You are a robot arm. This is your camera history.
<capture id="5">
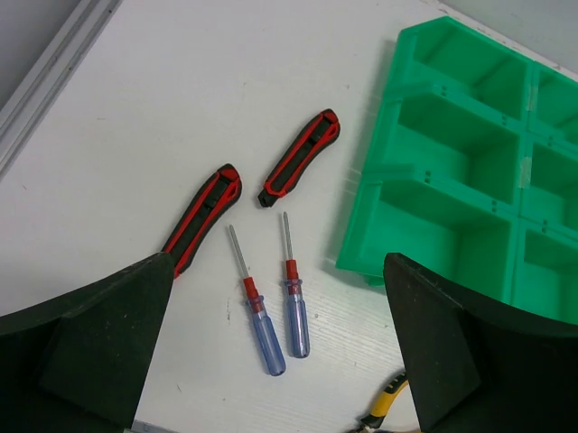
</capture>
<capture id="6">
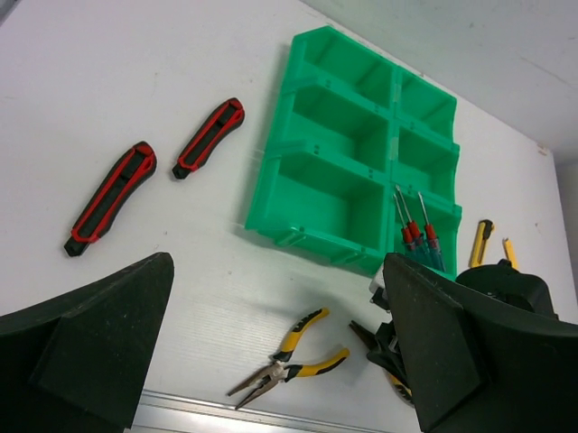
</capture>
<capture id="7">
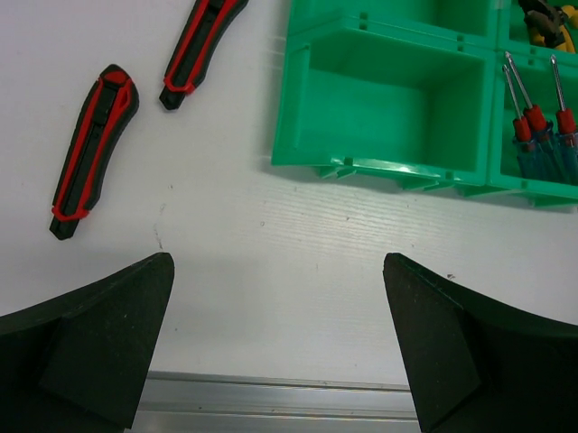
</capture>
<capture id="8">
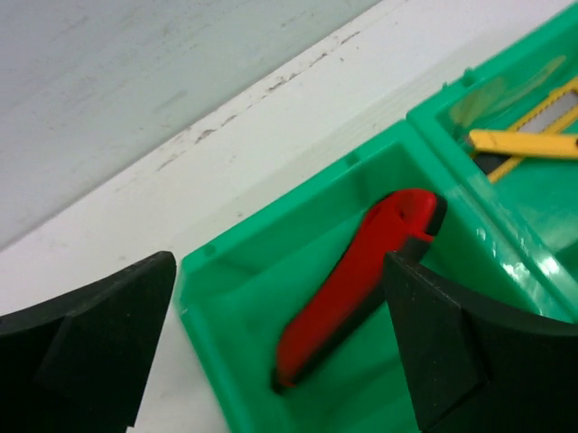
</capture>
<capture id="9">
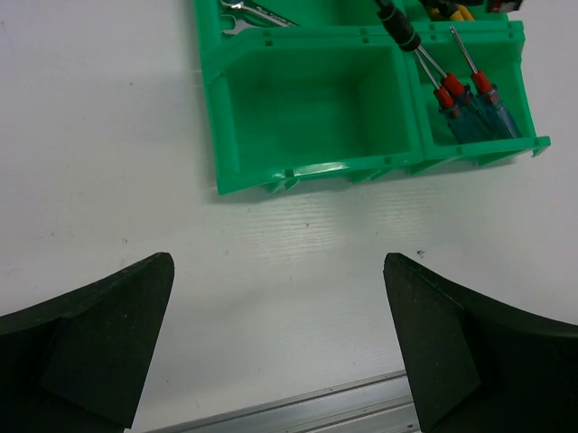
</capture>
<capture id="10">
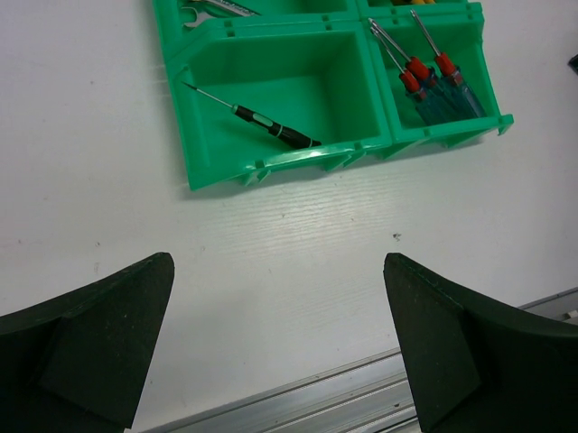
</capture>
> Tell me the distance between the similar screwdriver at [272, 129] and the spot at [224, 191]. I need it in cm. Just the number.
7.6
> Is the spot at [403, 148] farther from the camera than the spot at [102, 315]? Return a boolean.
true
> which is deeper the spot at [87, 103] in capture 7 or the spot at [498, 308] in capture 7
spot at [87, 103] in capture 7
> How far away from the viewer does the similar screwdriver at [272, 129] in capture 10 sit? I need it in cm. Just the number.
33.6
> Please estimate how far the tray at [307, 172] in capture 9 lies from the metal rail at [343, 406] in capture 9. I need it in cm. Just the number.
23.2
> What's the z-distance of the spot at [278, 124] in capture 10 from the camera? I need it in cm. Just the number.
33.8
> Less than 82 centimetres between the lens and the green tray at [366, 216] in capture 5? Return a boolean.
true
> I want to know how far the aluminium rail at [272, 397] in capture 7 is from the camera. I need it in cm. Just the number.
33.5
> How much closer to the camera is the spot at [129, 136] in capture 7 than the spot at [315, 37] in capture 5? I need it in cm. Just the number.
16.8
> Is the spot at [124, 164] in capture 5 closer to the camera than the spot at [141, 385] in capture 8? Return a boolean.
false
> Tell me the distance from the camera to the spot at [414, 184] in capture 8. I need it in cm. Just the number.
18.6
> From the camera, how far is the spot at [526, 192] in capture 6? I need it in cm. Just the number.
78.8
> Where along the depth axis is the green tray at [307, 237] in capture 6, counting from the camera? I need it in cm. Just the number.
43.0
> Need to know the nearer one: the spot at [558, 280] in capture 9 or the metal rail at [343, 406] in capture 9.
metal rail at [343, 406] in capture 9
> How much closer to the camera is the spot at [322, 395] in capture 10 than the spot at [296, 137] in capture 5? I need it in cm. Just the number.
7.9
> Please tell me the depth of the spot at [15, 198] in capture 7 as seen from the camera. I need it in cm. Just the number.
30.3
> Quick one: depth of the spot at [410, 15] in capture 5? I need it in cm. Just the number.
54.8
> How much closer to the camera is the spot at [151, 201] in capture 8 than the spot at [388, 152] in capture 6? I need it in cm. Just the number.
23.2
